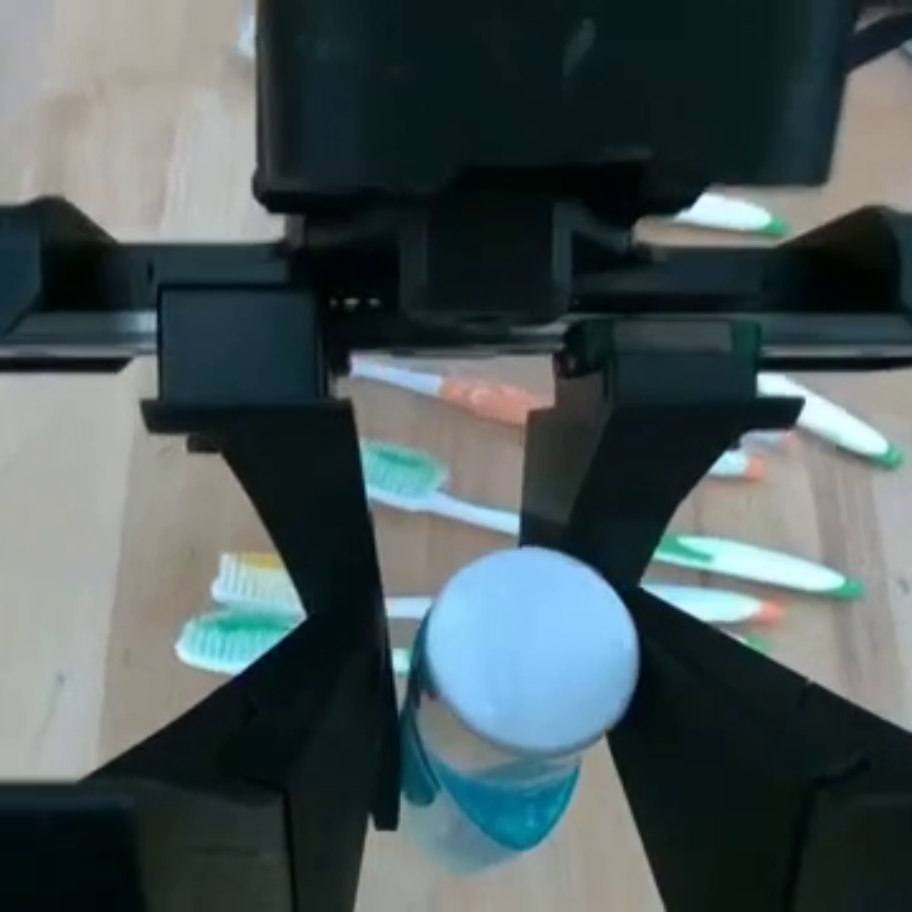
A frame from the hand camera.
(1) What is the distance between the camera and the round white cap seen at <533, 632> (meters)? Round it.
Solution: I'd estimate 0.09 m.
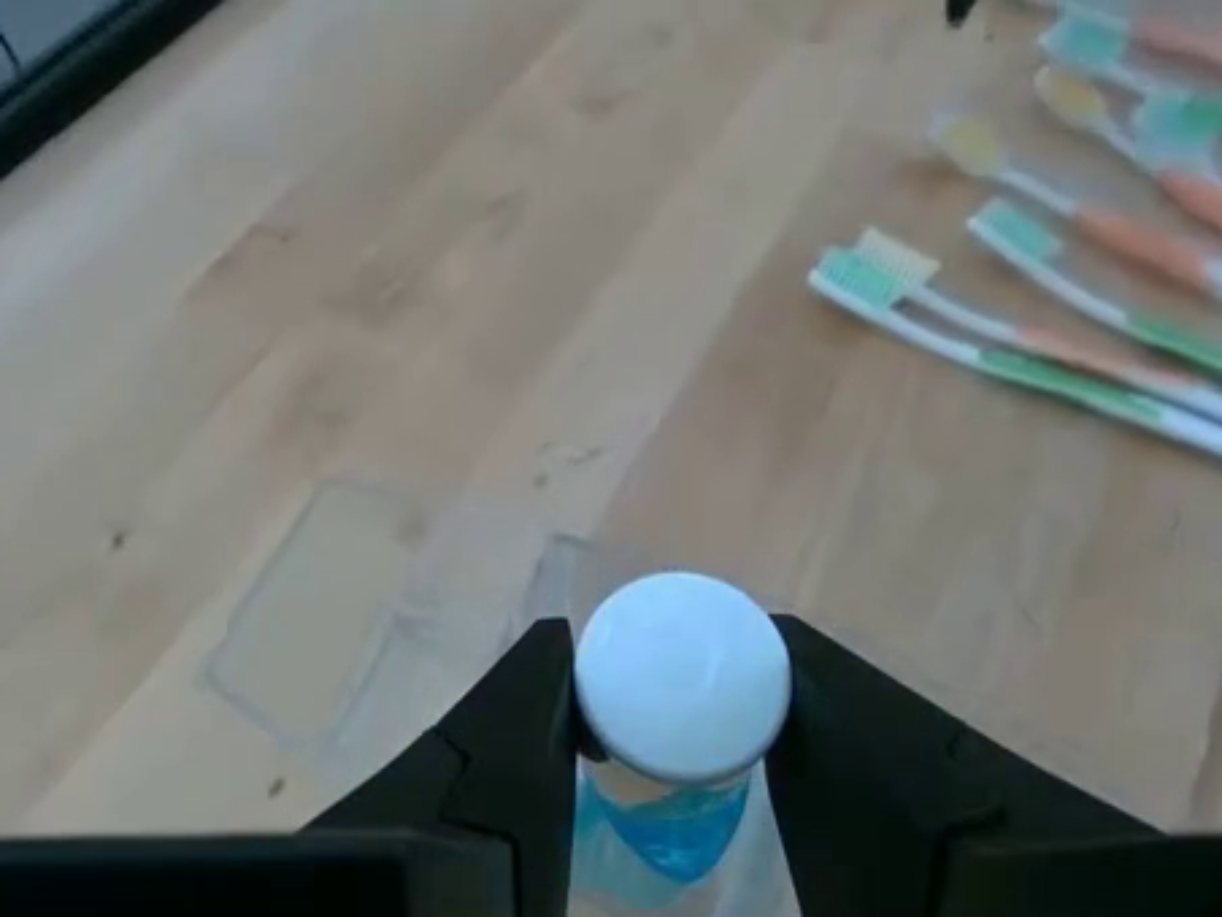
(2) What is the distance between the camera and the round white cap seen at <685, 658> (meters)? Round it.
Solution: I'd estimate 0.09 m.
